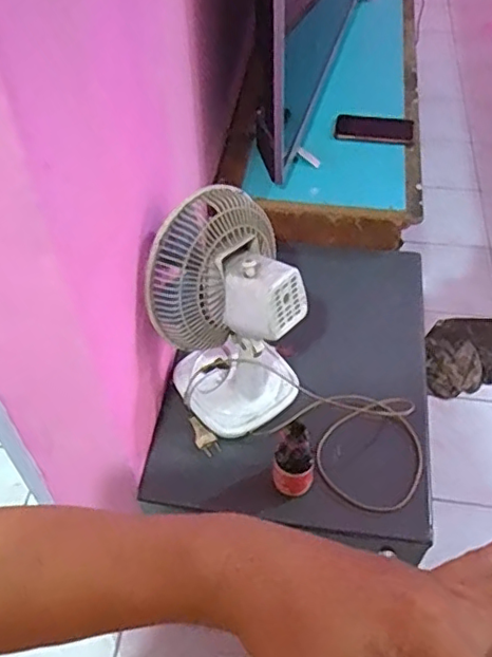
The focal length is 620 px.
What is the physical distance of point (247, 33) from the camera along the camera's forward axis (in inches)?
48.89

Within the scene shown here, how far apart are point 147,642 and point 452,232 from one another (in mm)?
1547

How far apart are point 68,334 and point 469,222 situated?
179.2cm

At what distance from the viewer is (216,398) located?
0.920 metres

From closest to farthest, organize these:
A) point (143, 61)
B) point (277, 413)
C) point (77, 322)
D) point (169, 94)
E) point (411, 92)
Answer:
point (77, 322), point (143, 61), point (169, 94), point (277, 413), point (411, 92)

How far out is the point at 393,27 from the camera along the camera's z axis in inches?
66.94

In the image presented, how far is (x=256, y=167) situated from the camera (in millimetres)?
1123

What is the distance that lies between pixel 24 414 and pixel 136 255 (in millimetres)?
256

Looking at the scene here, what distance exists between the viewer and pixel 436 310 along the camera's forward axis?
1.900m

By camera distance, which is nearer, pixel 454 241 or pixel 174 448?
pixel 174 448

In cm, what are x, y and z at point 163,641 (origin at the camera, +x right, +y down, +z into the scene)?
(-17.2, 64.8, 129.2)

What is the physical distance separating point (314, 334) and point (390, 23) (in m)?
1.119

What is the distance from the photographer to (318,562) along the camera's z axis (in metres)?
0.266

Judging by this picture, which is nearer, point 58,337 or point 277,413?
point 58,337

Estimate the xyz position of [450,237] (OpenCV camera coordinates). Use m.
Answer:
(0.685, -0.307, 2.085)

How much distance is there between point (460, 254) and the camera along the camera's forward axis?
205.6 cm

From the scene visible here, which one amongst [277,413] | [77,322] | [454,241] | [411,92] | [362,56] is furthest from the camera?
[454,241]

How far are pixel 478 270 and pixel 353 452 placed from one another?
4.353 feet

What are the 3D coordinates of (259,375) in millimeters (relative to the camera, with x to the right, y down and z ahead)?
(19, 70, 923)

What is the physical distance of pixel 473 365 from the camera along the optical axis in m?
1.673

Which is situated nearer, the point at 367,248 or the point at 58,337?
the point at 58,337

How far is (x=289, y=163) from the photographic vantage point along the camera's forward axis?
3.789 feet

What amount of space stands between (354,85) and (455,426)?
0.891 metres
